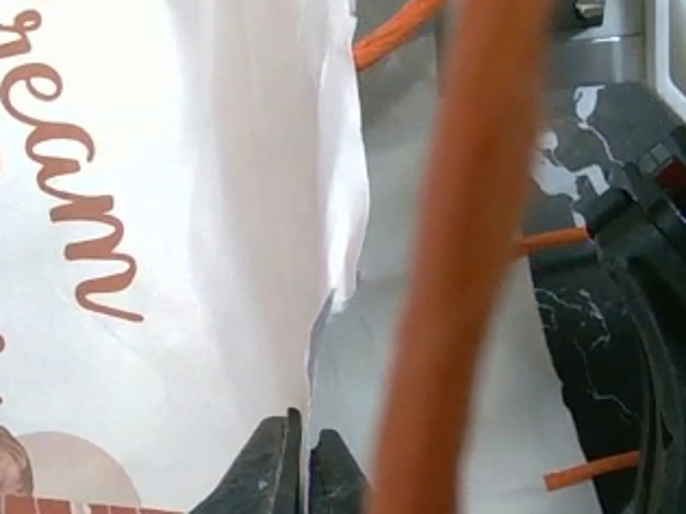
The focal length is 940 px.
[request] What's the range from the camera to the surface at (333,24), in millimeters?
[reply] 159 millimeters
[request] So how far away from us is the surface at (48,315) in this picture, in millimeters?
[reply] 287 millimeters
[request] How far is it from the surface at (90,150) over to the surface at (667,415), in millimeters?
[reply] 193 millimeters
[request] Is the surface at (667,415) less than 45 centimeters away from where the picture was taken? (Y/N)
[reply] Y
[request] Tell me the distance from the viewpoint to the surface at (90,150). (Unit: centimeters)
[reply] 29.8 centimeters
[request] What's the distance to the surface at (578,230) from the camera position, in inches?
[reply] 12.3 inches
